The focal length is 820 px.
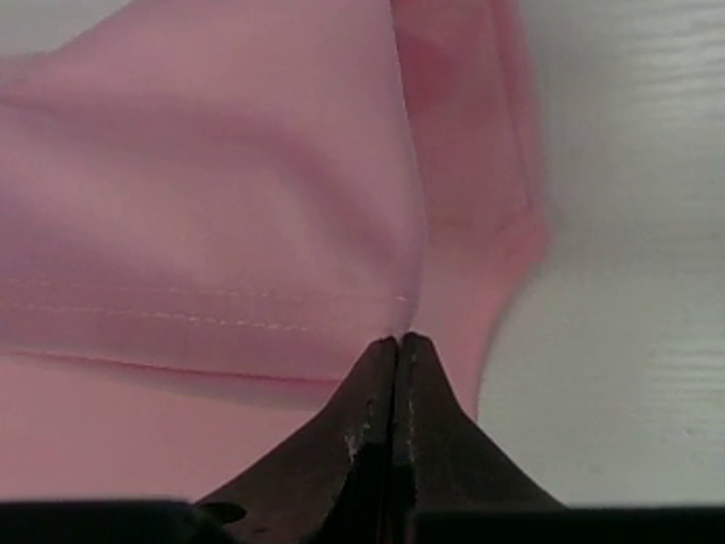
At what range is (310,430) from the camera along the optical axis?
101 millimetres

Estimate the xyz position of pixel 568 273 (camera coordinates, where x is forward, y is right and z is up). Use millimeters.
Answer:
(252, 64, 0)

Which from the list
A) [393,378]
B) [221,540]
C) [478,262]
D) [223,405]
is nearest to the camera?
[221,540]

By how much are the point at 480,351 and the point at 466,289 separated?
2.1 centimetres

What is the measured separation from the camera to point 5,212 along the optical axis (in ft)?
0.909

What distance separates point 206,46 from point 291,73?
0.028 meters

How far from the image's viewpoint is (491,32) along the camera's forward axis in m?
0.238

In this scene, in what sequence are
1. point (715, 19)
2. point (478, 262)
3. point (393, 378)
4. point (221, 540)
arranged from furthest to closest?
point (478, 262) > point (715, 19) > point (393, 378) > point (221, 540)

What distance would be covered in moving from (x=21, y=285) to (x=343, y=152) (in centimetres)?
12.5

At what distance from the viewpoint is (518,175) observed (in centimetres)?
24.7

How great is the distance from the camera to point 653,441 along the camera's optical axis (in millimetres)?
256

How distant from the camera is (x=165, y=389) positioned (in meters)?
0.293

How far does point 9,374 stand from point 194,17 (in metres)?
0.154

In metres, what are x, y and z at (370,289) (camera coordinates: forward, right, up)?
(0.249, 0.003, -0.005)

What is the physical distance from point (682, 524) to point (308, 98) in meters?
0.215

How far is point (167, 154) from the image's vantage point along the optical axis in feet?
0.844

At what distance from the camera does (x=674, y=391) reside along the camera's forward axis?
25.1cm

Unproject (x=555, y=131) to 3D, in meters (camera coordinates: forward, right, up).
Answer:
(0.243, 0.058, 0.042)

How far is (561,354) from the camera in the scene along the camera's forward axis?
0.258 metres

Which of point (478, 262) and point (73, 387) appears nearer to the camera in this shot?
point (478, 262)

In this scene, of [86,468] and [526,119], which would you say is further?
[86,468]

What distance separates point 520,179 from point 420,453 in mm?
168

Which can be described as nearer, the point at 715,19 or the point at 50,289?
the point at 715,19
